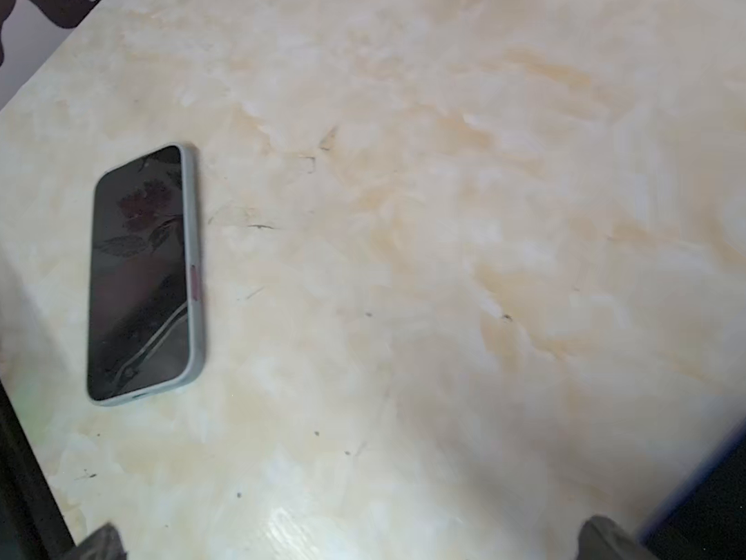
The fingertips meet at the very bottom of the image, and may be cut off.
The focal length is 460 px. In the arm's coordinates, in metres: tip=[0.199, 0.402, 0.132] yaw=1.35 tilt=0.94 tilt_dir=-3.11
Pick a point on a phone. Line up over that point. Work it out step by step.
Phone: pixel (146, 299)
Where the gripper would land: (436, 524)
Error right in the image ≈ -0.157 m
Error up in the image ≈ 0.111 m
Image right, in the arm's axes = (cos(yaw), sin(yaw)) = (cos(1.35), sin(1.35)) = (0.219, 0.976)
Image up, in the arm's axes = (-sin(yaw), cos(yaw)) = (-0.976, 0.219)
Move = error right × image right + error up × image up = -0.157 × (0.219, 0.976) + 0.111 × (-0.976, 0.219) = (-0.143, -0.129) m
Goal = tip + move = (0.199, 0.402) + (-0.143, -0.129) = (0.056, 0.273) m
Distance to move = √((-0.143)² + (-0.129)²) = 0.193 m
Lined up to begin with (within 0.02 m)? 0.193 ≥ 0.02, so no
